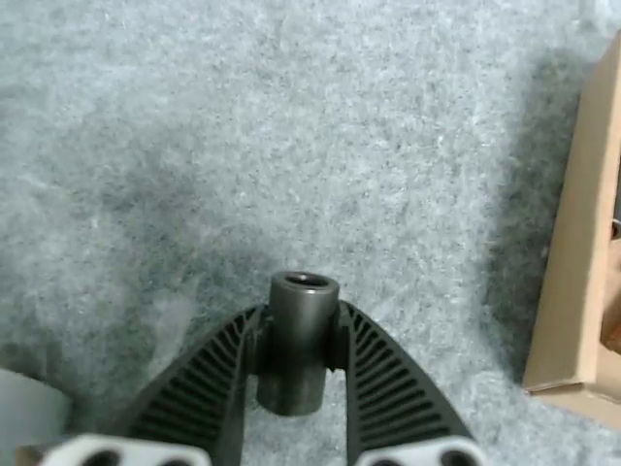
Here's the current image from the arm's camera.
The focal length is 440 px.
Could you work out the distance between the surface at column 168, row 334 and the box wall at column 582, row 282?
The distance is about 14.6 cm.
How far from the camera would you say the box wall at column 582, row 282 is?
I'd estimate 13.8 cm.
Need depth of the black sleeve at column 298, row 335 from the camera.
Depth: 11.6 cm.
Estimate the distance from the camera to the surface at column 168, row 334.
It's 16.9 cm away.
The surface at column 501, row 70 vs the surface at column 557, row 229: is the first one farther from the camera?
Yes.
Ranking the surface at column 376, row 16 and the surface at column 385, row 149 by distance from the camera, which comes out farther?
It would be the surface at column 376, row 16.
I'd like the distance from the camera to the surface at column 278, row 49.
Around 22.8 cm.
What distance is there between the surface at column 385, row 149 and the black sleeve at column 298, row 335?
About 11.4 cm.
